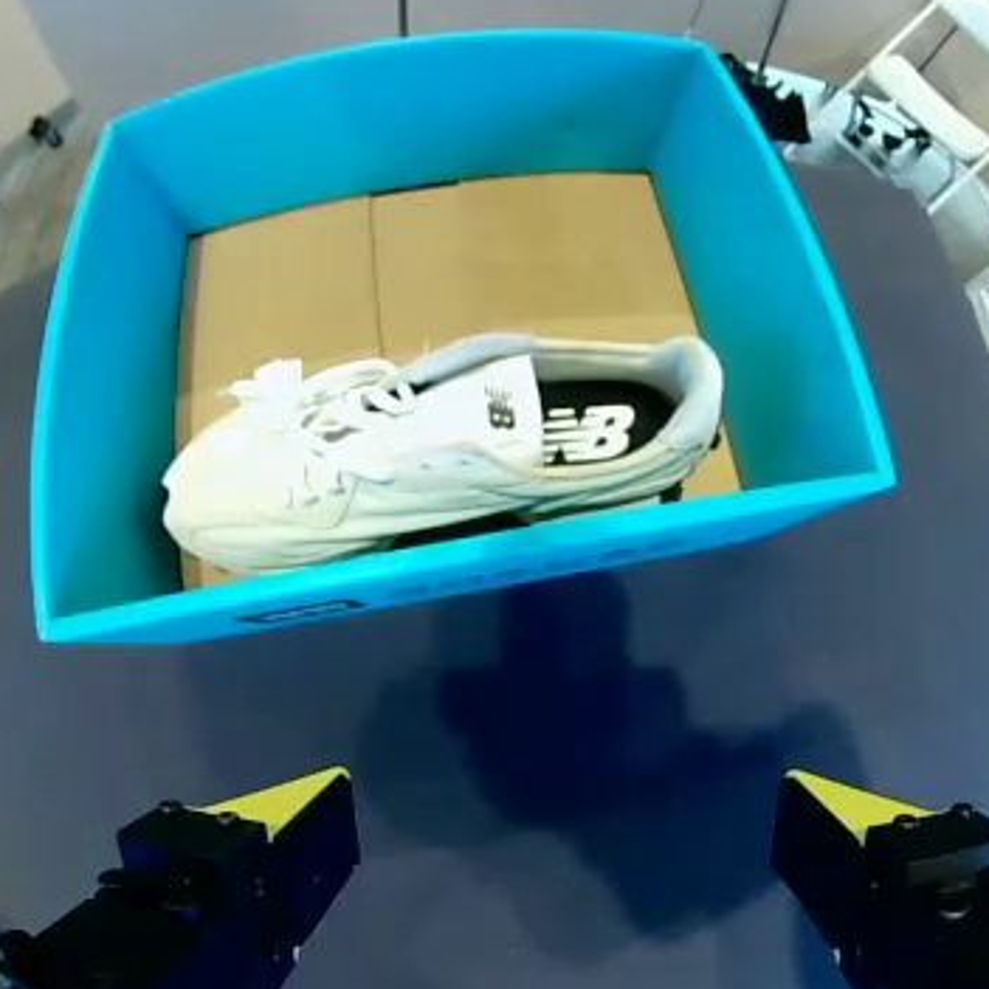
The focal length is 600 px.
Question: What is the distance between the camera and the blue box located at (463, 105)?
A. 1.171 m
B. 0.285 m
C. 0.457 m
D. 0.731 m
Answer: B. 0.285 m

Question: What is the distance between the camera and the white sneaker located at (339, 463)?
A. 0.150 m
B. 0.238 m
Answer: B. 0.238 m

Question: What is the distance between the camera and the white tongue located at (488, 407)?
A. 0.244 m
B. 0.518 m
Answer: A. 0.244 m

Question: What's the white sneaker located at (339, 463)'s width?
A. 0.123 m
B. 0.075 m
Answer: B. 0.075 m

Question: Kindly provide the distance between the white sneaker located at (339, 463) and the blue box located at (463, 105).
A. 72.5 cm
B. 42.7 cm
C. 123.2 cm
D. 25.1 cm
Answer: D. 25.1 cm

